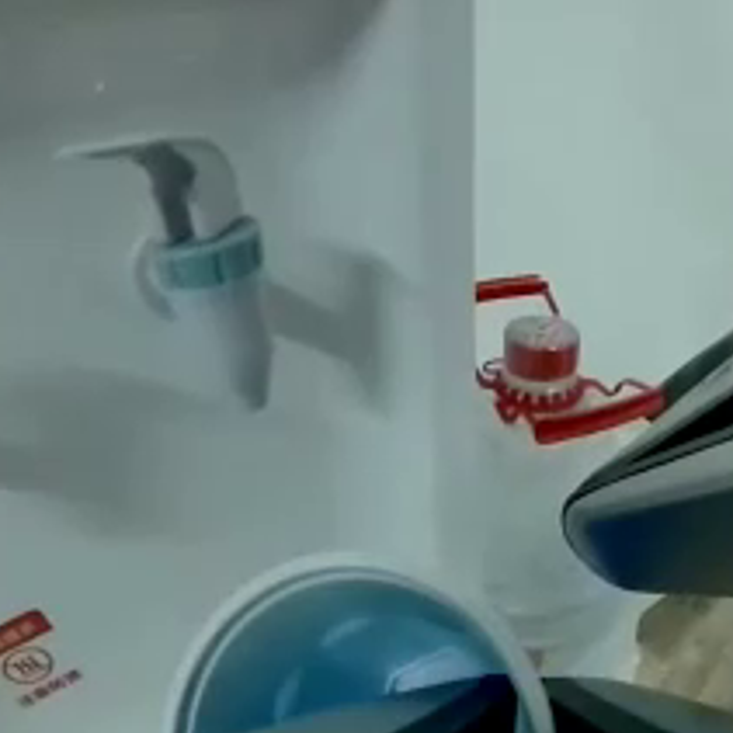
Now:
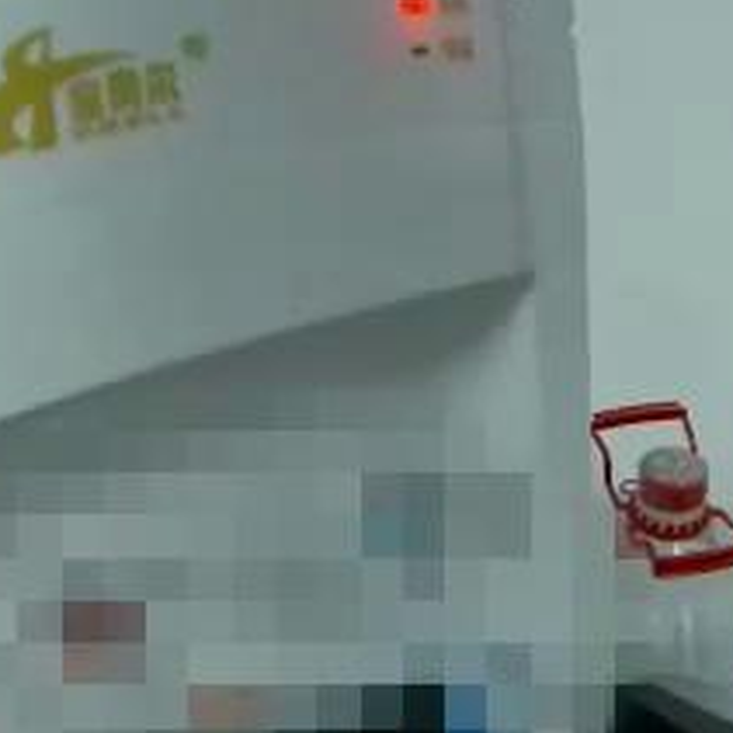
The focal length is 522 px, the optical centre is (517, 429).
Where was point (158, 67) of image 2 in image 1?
moved
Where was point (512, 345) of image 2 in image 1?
[378, 54]
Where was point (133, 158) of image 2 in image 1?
moved
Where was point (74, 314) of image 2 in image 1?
moved
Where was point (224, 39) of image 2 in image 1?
moved
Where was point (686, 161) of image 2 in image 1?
[538, 27]
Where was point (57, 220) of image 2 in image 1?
moved
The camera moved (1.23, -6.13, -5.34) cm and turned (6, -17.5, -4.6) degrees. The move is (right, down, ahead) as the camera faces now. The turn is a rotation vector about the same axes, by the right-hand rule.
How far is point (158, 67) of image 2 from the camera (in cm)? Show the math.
Match in image 1: it moved, so can't triangulate
Depth by eye ≈ 9.5 cm
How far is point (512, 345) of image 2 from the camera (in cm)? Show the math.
Match in image 1: (378, 54)
Lens distortion: too large to triangulate
Depth by eye ≈ 19.5 cm
